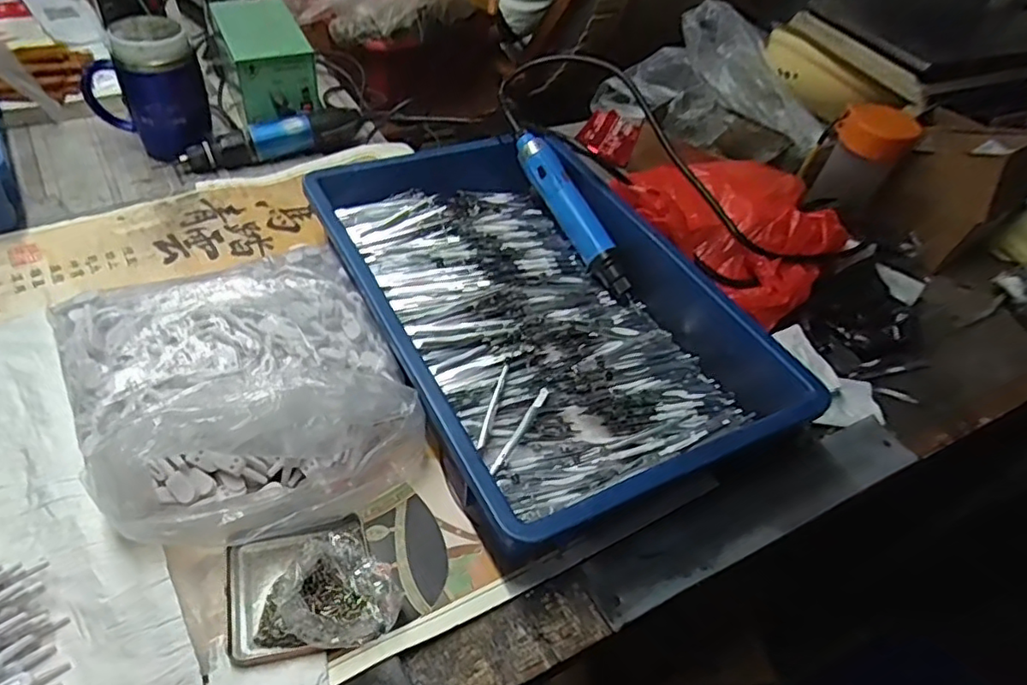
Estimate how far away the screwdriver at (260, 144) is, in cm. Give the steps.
Edge pixels: (176, 165), (365, 121)
Physical span across the line of sight ≈ 22.8 cm
Span in pixels = sqrt((365 - 176)^2 + (165 - 121)^2) = 194 px
Focal length ≈ 610 px
Depth = focal length * physical span / span in pixels = 610 * 22.8 / 194 = 71.7 cm
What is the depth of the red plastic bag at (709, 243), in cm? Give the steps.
Edge pixels: (631, 172), (787, 316)
Physical span across the line of sight ≈ 21.1 cm
Span in pixels = sqrt((787 - 631)^2 + (316 - 172)^2) = 212 px
Depth = focal length * physical span / span in pixels = 610 * 21.1 / 212 = 60.7 cm
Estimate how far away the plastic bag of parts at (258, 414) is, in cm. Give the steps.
Edge pixels: (83, 479), (422, 404)
Physical span across the line of sight ≈ 26.2 cm
Span in pixels = sqrt((422 - 83)^2 + (479 - 404)^2) = 347 px
Depth = focal length * physical span / span in pixels = 610 * 26.2 / 347 = 46.1 cm
